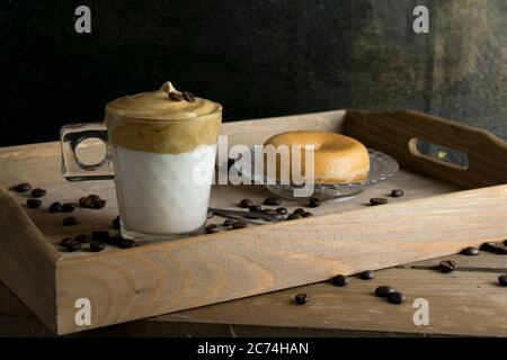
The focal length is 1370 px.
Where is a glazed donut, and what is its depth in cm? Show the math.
Location: (326, 155)
Endpoints: (265, 143), (368, 164)
Apparent size = sqrt((368 - 265)^2 + (164 - 143)^2) = 105 px
Real size ≈ 8.4 cm
Depth = focal length * real size / apparent size = 1370 * 8.4 / 105 = 109.6 cm
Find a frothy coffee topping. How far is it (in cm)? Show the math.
Location: (163, 120)
Endpoints: (106, 122), (221, 120)
Apparent size = sqrt((221 - 106)^2 + (122 - 120)^2) = 115 px
Real size ≈ 7.8 cm
Depth = focal length * real size / apparent size = 1370 * 7.8 / 115 = 92.9 cm
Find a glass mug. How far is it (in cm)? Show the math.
Location: (152, 160)
Endpoints: (122, 98), (189, 234)
Apparent size = sqrt((189 - 122)^2 + (234 - 98)^2) = 152 px
Real size ≈ 10.5 cm
Depth = focal length * real size / apparent size = 1370 * 10.5 / 152 = 94.6 cm
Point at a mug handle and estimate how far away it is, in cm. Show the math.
Location: (78, 163)
Endpoints: (76, 124), (94, 179)
Apparent size = sqrt((94 - 76)^2 + (179 - 124)^2) = 58 px
Real size ≈ 4.2 cm
Depth = focal length * real size / apparent size = 1370 * 4.2 / 58 = 99.2 cm
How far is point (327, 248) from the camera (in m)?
0.947
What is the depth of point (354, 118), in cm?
124.0
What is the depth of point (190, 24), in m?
1.290
